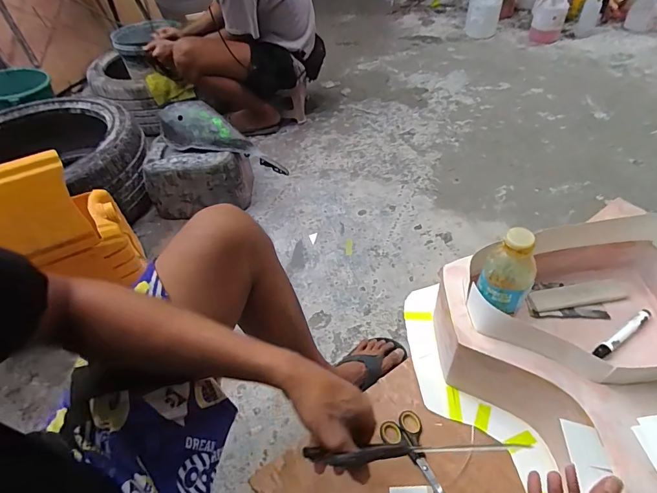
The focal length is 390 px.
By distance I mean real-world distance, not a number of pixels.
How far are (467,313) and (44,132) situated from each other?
159.3 centimetres

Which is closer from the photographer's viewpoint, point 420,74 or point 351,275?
point 351,275

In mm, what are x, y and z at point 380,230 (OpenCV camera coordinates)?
(163, -50, 1205)

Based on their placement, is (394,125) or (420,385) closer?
(420,385)

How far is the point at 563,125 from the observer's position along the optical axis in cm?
158.7

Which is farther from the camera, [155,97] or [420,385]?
[155,97]

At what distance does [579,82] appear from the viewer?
1.82 metres

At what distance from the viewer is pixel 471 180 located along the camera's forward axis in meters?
1.35

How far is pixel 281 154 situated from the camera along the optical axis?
1541 millimetres

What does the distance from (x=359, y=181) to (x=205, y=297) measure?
0.97 m

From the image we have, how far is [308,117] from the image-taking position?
173.7 cm

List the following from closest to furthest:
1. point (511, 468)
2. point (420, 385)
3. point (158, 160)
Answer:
point (511, 468)
point (420, 385)
point (158, 160)

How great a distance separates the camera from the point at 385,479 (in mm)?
522

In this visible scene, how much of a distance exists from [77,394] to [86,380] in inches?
0.71

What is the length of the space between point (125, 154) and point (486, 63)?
70.36 inches

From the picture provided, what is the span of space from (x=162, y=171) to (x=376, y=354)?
0.83 metres

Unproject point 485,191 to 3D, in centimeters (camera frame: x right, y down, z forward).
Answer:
(53.1, -18.5, 130.5)

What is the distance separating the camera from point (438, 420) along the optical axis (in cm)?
57.6

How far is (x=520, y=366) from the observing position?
1.618 ft

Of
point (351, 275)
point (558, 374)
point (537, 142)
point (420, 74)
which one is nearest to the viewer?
point (558, 374)

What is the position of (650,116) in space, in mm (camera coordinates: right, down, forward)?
(1282, -519, 1537)

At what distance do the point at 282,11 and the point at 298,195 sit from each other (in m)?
0.67

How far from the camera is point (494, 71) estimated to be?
1.93 m
